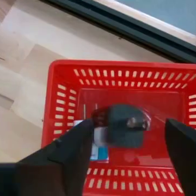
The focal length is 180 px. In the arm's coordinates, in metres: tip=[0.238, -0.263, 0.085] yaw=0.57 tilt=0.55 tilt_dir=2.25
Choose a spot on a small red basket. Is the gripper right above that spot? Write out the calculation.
Small red basket: at (135, 92)
Where the gripper would land: (131, 128)
Error right in the image ≈ 0.006 m
Error up in the image ≈ 0.040 m
Image right, in the arm's axes = (cos(yaw), sin(yaw)) = (cos(0.57), sin(0.57)) = (0.842, 0.540)
Image up, in the arm's axes = (-sin(yaw), cos(yaw)) = (-0.540, 0.842)
Move = error right · image right + error up · image up = 0.006 · (0.842, 0.540) + 0.040 · (-0.540, 0.842) = (-0.017, 0.037) m
New position = tip + move = (0.238, -0.263) + (-0.017, 0.037) = (0.221, -0.226) m
Length of the move = √((-0.017)² + 0.037²) = 0.041 m
Lined up (within 0.02 m)? 0.041 ≥ 0.02, so no
